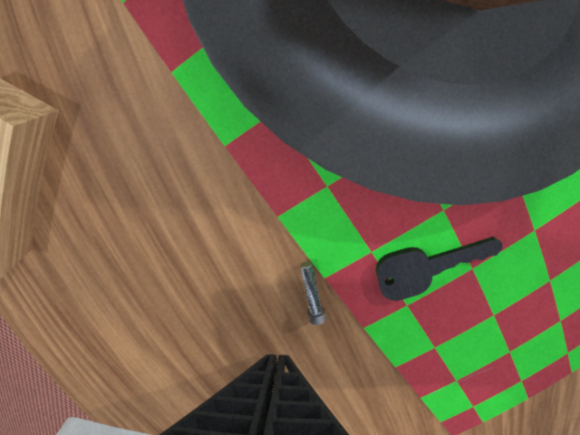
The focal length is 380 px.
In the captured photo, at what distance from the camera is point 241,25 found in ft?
0.337

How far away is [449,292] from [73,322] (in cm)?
18.5

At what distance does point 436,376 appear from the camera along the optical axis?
0.581ft

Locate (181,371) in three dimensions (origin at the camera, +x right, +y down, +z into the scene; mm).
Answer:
(-57, 79, 183)

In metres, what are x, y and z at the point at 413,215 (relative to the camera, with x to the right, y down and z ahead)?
(0.047, -0.001, 0.140)

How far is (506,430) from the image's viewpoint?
0.204 meters

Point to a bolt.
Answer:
[313,294]

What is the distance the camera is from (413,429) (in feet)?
0.652

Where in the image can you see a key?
[422,267]

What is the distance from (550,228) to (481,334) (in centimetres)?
6.2

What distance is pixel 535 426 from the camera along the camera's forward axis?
0.669 feet

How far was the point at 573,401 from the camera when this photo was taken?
19.4 cm

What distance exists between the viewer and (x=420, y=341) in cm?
16.7

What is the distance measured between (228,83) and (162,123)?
37mm

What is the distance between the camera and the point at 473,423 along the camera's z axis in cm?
19.7

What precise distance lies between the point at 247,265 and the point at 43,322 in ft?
0.420
